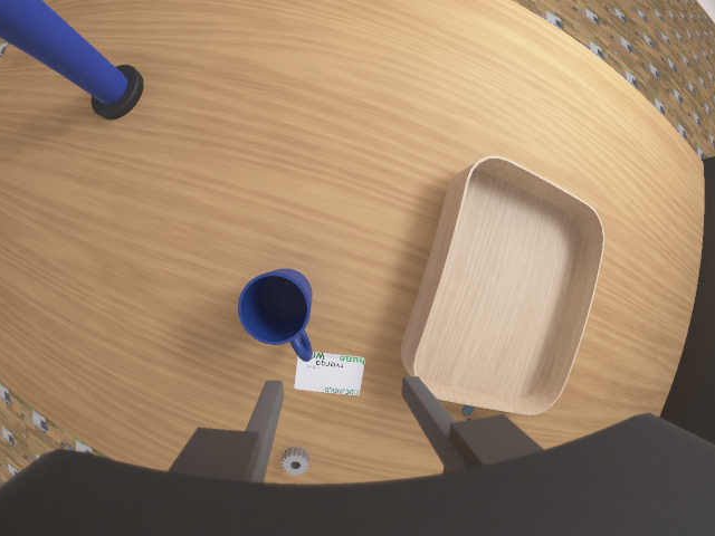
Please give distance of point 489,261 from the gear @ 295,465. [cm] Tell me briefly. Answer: roughly 38.6 cm
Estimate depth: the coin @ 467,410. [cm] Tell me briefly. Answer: Maybe 43.5 cm.
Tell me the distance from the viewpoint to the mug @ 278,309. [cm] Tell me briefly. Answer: 39.6 cm from the camera.
